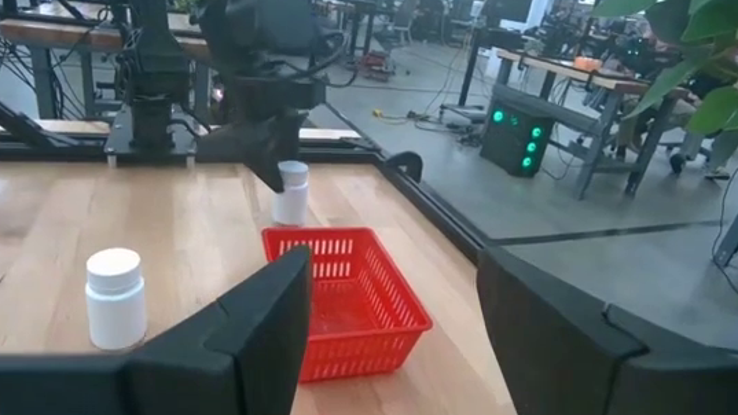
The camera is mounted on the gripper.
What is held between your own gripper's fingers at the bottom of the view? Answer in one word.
Nothing

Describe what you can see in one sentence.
A red plastic basket and two white bottles sit on a wooden table beside a black robot arm, with a workshop full of desks and equipment in the background.

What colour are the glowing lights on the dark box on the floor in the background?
Bright green

Next: pixel 369,58 or the basket at pixel 347,294, which is closer to the camera?
The basket at pixel 347,294.

